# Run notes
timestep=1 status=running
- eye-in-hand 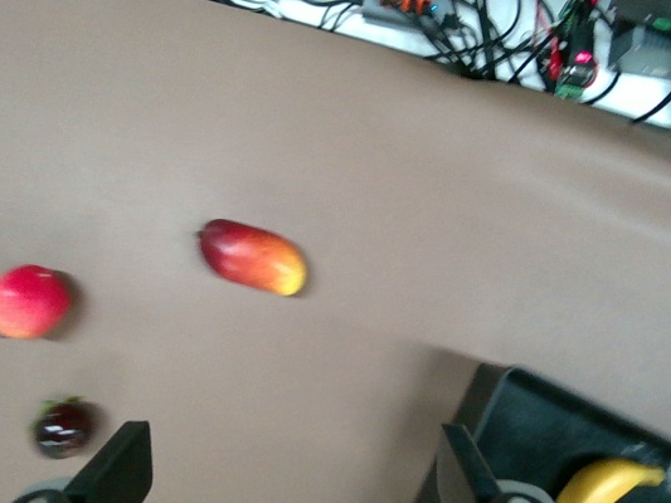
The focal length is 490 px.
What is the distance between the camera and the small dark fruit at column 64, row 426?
50 centimeters

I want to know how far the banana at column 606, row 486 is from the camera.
49 centimeters

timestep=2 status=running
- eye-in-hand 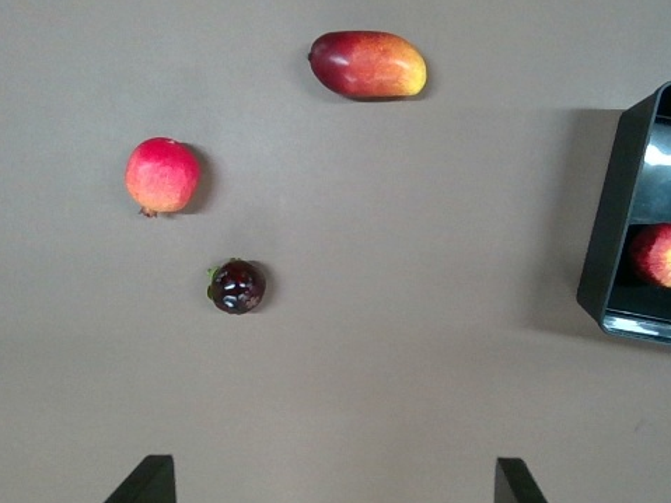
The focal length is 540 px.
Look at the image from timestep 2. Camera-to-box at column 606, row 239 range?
54 centimeters

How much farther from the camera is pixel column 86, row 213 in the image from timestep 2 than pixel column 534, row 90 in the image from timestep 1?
9 centimeters

